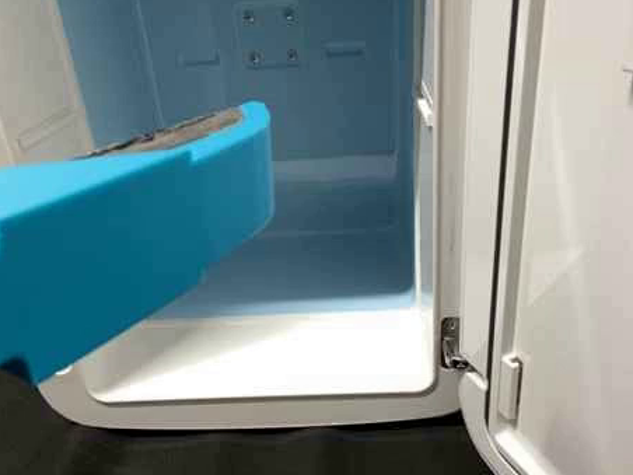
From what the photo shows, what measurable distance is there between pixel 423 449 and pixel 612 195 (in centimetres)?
20.0

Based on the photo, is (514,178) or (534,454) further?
(534,454)

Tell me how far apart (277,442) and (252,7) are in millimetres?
323

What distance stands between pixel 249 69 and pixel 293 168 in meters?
0.092

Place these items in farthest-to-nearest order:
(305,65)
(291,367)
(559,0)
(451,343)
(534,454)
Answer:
(305,65), (291,367), (451,343), (534,454), (559,0)

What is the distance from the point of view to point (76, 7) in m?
0.387

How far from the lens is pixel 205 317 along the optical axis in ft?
1.442

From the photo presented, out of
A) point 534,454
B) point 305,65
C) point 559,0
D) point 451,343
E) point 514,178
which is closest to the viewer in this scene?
point 559,0

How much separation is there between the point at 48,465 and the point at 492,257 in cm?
28.6

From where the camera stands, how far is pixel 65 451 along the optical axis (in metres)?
0.378

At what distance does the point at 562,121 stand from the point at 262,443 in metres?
0.251

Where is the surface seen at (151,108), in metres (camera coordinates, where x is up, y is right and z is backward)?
(0.105, -0.134, -0.500)

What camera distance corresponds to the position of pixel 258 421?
1.225ft

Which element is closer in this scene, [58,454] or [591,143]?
[591,143]

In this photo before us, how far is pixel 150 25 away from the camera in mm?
484

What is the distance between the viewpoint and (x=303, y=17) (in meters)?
0.482

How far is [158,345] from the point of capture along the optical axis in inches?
16.35

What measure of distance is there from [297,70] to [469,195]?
255mm

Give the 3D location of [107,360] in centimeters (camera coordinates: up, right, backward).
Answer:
(-7.8, -13.2, -39.0)

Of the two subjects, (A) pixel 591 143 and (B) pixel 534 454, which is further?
(B) pixel 534 454

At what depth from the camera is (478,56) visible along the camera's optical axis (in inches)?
10.31

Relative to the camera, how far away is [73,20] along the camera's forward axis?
0.382 m

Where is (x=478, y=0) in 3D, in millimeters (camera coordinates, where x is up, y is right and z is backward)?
(98, 67, -254)
